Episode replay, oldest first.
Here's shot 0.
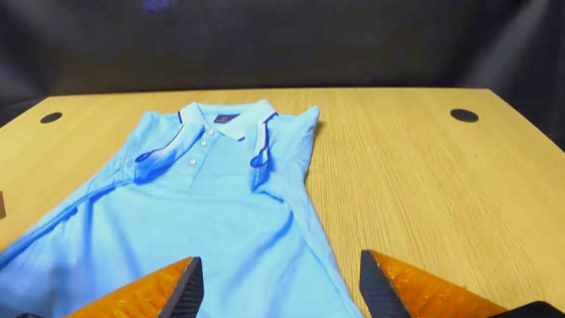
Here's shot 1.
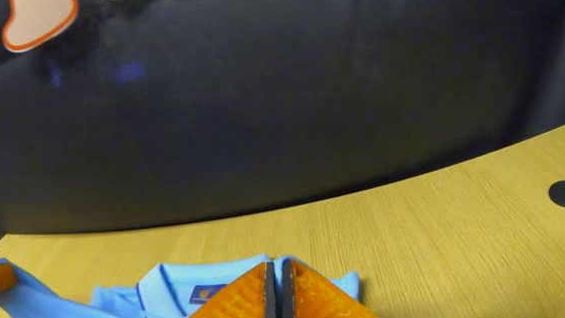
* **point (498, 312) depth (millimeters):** 196
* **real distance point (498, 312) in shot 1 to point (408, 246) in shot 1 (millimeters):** 132
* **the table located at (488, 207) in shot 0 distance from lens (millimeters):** 316
